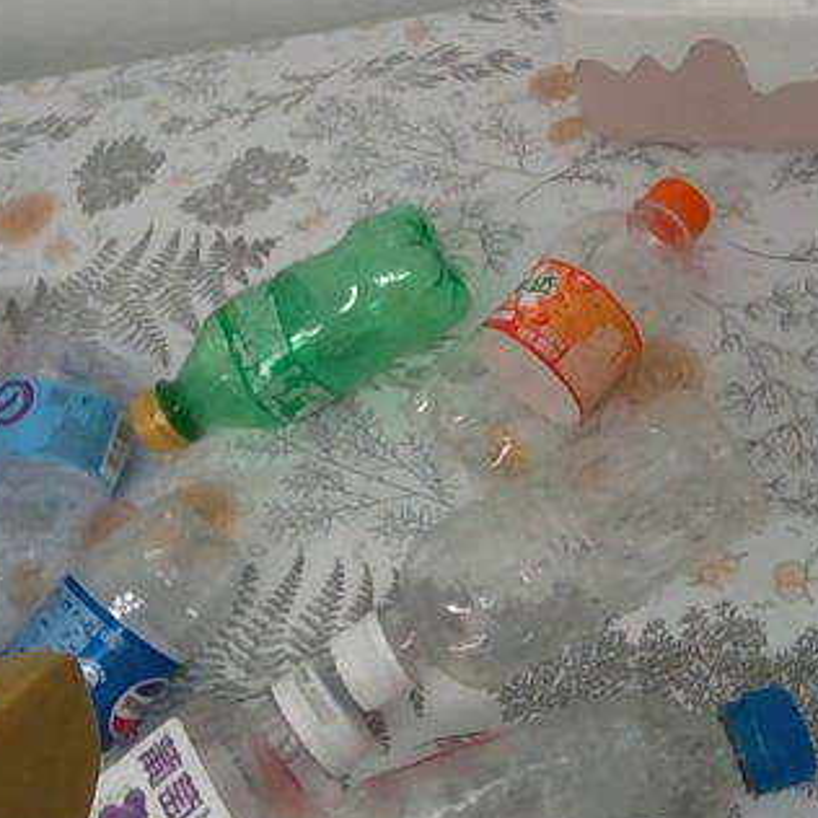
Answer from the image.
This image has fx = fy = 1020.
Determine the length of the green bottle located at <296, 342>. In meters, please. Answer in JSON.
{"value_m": 0.156}
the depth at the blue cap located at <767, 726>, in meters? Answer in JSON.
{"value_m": 0.319}
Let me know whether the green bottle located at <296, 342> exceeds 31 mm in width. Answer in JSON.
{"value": true}
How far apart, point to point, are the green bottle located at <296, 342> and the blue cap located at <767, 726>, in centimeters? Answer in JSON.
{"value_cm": 23.6}
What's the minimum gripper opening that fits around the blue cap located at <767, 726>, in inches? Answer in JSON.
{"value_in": 0.9}
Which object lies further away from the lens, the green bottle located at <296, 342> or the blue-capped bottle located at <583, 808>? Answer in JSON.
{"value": "green bottle"}
